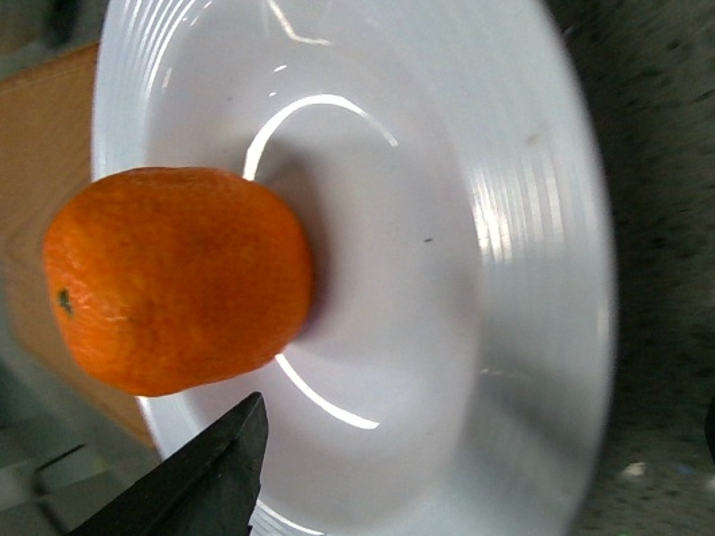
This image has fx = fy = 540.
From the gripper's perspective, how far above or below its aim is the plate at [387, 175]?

Up 2.1 centimetres.

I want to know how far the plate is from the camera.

15.2 centimetres.

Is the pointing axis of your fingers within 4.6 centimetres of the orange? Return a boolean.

False

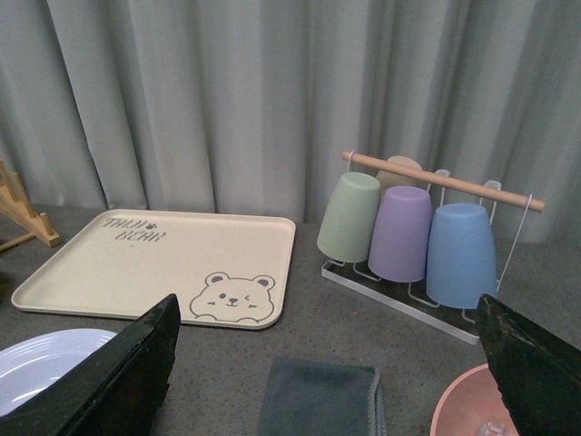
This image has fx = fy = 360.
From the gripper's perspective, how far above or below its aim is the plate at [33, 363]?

Down 26.1 centimetres.

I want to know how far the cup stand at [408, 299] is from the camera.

49.1 centimetres.

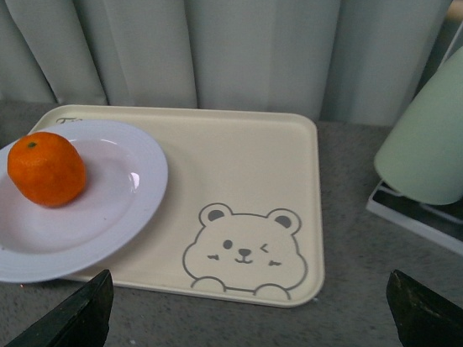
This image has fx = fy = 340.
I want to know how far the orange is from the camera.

32.4 centimetres.

